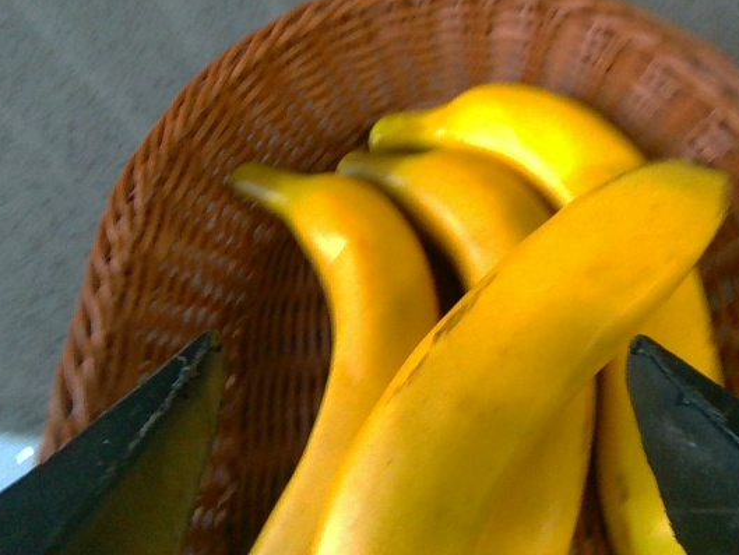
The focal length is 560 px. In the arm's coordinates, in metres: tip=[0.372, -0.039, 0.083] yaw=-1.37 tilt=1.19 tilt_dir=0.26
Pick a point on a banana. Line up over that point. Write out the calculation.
Banana: at (362, 248)
Where the gripper would land: (431, 410)
Error right in the image: about -0.022 m
Error up in the image: about 0.067 m
Image right, in the arm's axes = (cos(yaw), sin(yaw)) = (cos(-1.37), sin(-1.37)) = (0.199, -0.980)
Image up, in the arm's axes = (-sin(yaw), cos(yaw)) = (0.980, 0.199)
Move = error right * image right + error up * image up = -0.022 * (0.199, -0.980) + 0.067 * (0.980, 0.199) = (0.061, 0.035) m
Goal = tip + move = (0.372, -0.039) + (0.061, 0.035) = (0.433, -0.004) m
Length of the move = sqrt(0.061^2 + 0.035^2) = 0.070 m
Lined up before the move (within 0.02 m)? 0.070 >= 0.02, so no
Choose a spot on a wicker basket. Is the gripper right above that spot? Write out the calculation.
Wicker basket: at (186, 262)
Where the gripper would land: (431, 410)
Error right in the image: about -0.097 m
Error up in the image: about 0.081 m
Image right, in the arm's axes = (cos(yaw), sin(yaw)) = (cos(-1.37), sin(-1.37)) = (0.199, -0.980)
Image up, in the arm's axes = (-sin(yaw), cos(yaw)) = (0.980, 0.199)
Move = error right * image right + error up * image up = -0.097 * (0.199, -0.980) + 0.081 * (0.980, 0.199) = (0.060, 0.111) m
Goal = tip + move = (0.372, -0.039) + (0.060, 0.111) = (0.432, 0.072) m
Length of the move = sqrt(0.060^2 + 0.111^2) = 0.126 m
Lined up (within 0.02 m)? 0.126 >= 0.02, so no
